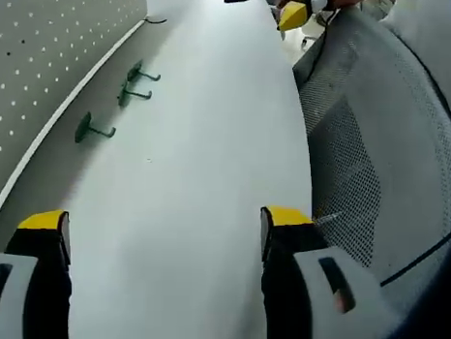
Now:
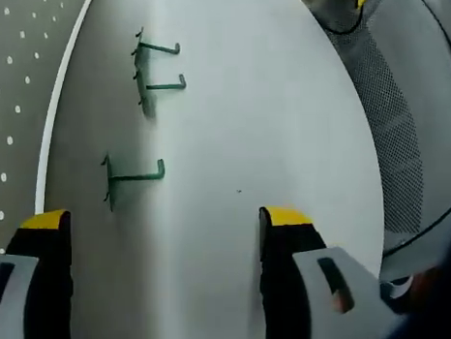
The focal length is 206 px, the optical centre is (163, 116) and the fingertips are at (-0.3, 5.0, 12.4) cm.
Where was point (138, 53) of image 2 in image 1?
[133, 75]
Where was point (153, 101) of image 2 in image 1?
[128, 100]
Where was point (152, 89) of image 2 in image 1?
[129, 93]
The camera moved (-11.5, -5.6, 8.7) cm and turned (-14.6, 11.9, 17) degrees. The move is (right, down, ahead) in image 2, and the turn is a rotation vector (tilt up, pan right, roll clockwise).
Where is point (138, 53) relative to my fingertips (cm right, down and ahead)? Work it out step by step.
Match in image 1: (133, 75)
Lens distortion: small
Without the rotation = (133, 75) rotated by (14.6, -11.9, -17) degrees = (62, 32)
Shift in x = 62 − 138 = -76 px
Pixels from centre = 62 − 163 = -101 px
Depth = (focal length × move right − pixels from centre × move ahead) ÷ shift = (206 × (-11.5) − (-101) × 8.7) ÷ (-76) = (-2369 − (-878.7)) ÷ (-76) = -1490.3 ÷ (-76) = 19.6 cm
Right of the camera ≈ -2.5 cm
Down from the camera ≈ -6.2 cm
From the fingertips = (right, down, depth) − fingertips = (-2.5, -6.2, 19.6) − (-0.3, 5.0, 12.4) = (-2.2, -11.2, 7.2) cm
Between the fingers? no
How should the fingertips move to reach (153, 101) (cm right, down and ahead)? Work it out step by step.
Match in image 1: (128, 100)
Lens distortion: small
Without the rotation = (128, 100) rotated by (14.6, -11.9, -17) degrees = (67, 62)
Shift in x = 67 − 153 = -86 px
Pixels from centre = 67 − 163 = -96 px
Depth = (focal length × move right − pixels from centre × move ahead) ÷ shift = (206 × (-11.5) − (-96) × 8.7) ÷ (-86) = (-2369 − (-835.2)) ÷ (-86) = -1533.8 ÷ (-86) = 17.8 cm
Right of the camera = (x − centre x) × depth ÷ focal length = (153 − 163) × 17.8 ÷ 206 = -0.9 cm
Down from the camera = (y − centre y) × depth ÷ focal length = (101 − 116) × 17.8 ÷ 206 = -1.3 cm
From the fingertips = (right, down, depth) − fingertips = (-0.9, -1.3, 17.8) − (-0.3, 5.0, 12.4) = (-0.6, -6.3, 5.4) cm
Between the fingers? no
